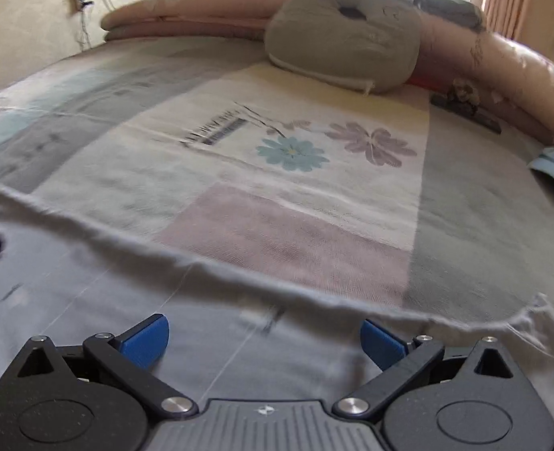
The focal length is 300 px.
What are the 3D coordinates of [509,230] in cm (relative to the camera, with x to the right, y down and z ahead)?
(24.6, -0.1, 24.6)

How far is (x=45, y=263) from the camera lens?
0.17m

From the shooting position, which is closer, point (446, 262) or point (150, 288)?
point (150, 288)

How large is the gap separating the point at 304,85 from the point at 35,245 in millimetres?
445

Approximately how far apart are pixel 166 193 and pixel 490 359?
240 millimetres

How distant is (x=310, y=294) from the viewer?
16.7 centimetres

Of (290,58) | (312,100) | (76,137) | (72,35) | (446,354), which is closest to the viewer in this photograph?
(446,354)

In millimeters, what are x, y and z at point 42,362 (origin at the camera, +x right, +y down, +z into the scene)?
(-73, 41, 64)

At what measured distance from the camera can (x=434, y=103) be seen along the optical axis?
0.50 meters

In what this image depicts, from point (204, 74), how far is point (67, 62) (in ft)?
2.19

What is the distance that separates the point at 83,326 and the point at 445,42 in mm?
780

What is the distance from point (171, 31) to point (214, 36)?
0.19 metres

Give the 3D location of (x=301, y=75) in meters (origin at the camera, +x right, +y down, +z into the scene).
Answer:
(0.047, -0.275, 0.500)

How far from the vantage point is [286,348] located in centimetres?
14.5

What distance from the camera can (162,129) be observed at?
31.6 cm

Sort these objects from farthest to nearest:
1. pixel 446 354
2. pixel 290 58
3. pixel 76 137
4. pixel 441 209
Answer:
1. pixel 290 58
2. pixel 76 137
3. pixel 441 209
4. pixel 446 354

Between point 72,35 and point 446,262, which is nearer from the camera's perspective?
point 446,262

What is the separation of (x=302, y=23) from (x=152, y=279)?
1.843ft

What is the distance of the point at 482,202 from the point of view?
0.899 ft

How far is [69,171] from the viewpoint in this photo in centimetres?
25.1

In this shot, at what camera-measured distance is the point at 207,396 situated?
12.3cm

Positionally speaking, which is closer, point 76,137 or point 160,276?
point 160,276

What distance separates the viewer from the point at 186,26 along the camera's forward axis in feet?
2.63
